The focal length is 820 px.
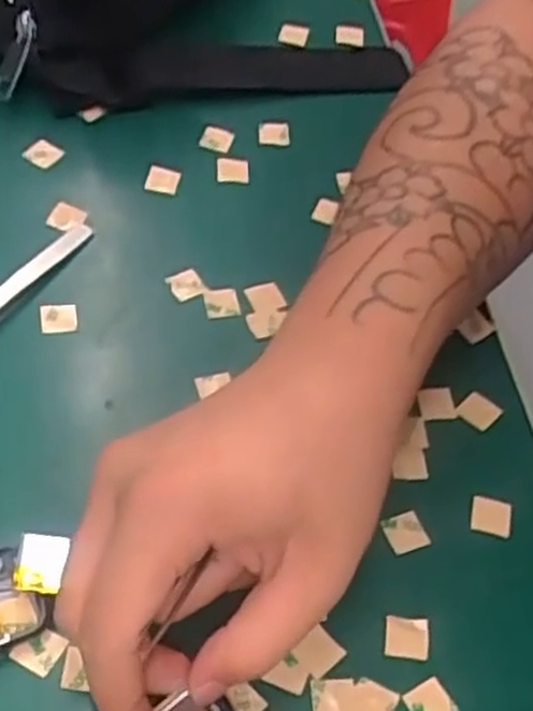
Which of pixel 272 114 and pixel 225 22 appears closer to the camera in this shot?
pixel 272 114

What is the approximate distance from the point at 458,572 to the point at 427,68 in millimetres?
216

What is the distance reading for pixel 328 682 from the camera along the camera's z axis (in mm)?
275

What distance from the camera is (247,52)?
1.578ft

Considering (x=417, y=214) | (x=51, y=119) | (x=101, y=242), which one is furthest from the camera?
(x=51, y=119)

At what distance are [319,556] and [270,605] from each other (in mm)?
21

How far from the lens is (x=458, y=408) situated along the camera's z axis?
35.9cm

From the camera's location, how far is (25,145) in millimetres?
427

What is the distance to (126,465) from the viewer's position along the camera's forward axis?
235mm

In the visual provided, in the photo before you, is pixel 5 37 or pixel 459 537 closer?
pixel 459 537

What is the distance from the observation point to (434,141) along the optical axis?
13.70 inches

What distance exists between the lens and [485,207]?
13.19 inches

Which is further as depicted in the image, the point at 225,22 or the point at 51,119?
the point at 225,22

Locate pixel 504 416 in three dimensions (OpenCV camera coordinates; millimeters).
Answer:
(102, 28, 359)

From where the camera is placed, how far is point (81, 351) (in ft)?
1.164

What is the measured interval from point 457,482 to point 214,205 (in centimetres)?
18.6

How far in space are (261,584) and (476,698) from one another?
9.7cm

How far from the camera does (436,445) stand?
347 mm

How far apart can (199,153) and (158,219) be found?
0.163ft

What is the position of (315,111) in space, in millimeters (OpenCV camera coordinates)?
(25, -127, 469)

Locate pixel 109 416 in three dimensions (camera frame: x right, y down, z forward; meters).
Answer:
(-0.066, 0.026, 0.341)

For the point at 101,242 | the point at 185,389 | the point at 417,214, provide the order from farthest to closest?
the point at 101,242
the point at 185,389
the point at 417,214

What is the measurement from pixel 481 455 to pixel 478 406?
2.4 cm
